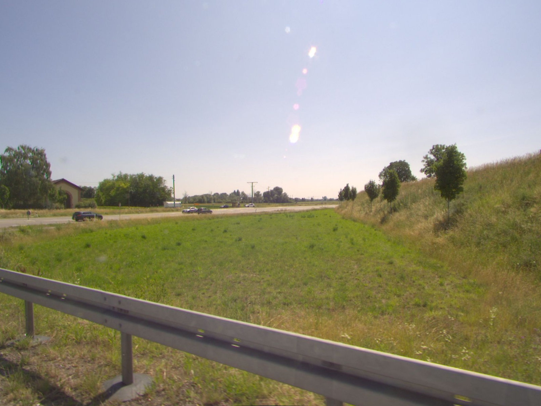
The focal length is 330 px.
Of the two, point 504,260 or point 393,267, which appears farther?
point 393,267

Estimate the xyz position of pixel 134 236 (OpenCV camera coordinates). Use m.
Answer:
(-13.60, 3.20, 33.18)

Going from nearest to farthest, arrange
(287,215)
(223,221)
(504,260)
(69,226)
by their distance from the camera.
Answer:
(504,260), (69,226), (223,221), (287,215)

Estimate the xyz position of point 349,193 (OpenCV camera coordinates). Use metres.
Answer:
(16.87, -2.04, 70.68)

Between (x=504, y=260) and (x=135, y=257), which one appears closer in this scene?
(x=504, y=260)

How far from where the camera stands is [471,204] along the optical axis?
81.0 ft

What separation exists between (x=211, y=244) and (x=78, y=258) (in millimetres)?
9567

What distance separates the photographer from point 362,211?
6234cm

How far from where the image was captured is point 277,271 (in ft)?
55.7

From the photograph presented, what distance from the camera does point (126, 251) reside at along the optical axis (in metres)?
23.4

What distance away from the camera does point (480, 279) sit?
47.5 ft

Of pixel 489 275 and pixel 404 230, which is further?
pixel 404 230

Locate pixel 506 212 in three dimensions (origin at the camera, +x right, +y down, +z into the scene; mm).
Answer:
(13569, 548, 19168)

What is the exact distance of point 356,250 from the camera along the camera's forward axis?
2354 centimetres

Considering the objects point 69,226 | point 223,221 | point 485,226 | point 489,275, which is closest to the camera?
point 489,275

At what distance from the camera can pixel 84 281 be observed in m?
14.7

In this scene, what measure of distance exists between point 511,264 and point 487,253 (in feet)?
7.37

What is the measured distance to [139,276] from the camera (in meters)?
15.4

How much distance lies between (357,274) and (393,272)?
6.73ft

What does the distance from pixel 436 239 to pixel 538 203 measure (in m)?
5.37

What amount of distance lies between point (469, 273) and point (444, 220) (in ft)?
30.8

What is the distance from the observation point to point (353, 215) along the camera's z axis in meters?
52.8

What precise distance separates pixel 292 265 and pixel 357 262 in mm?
4055
